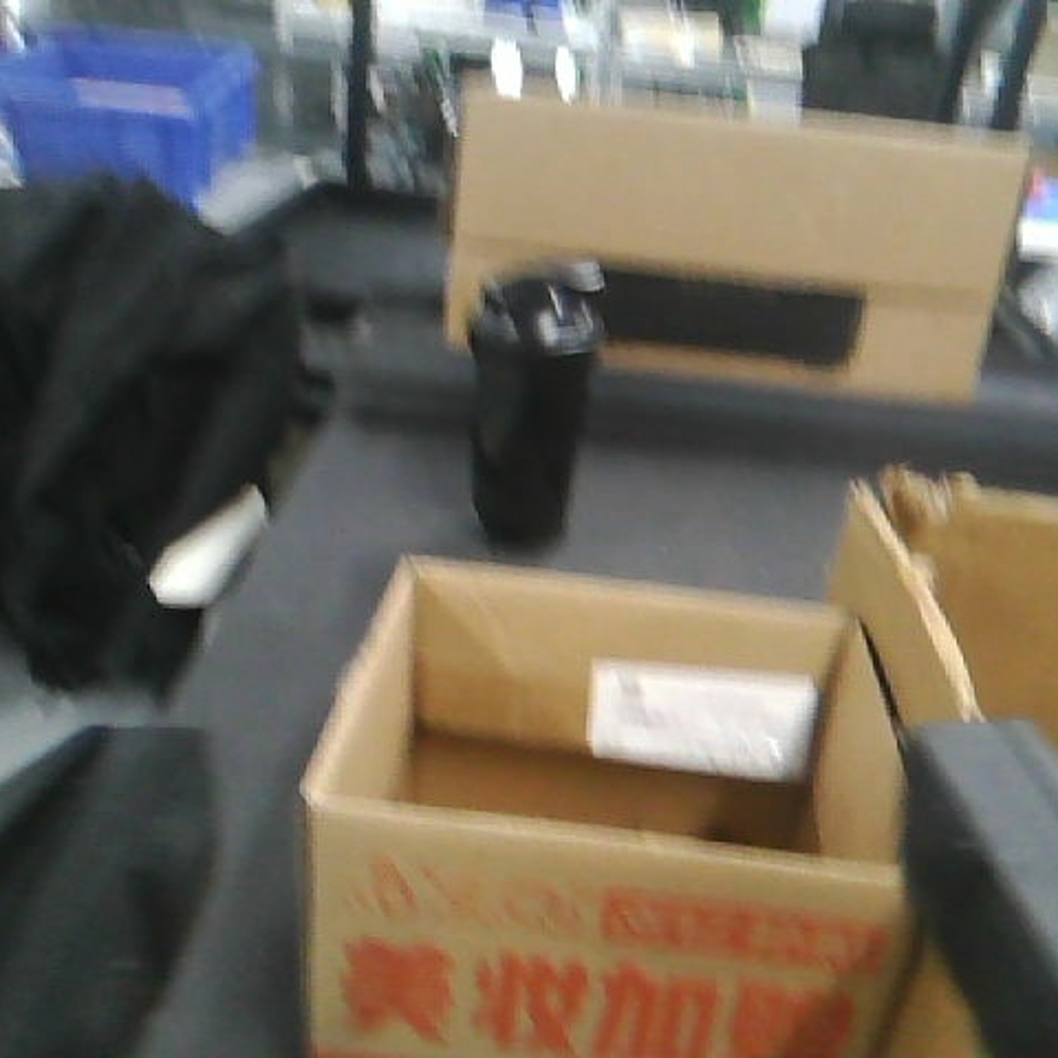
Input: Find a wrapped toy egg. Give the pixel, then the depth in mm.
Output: not visible
Input: Point to the upright black bottle, then give the depth in mm.
Output: column 534, row 406, 667 millimetres
Input: Find a white label and give the pixel.
Output: column 704, row 715
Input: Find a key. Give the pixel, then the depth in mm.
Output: not in view
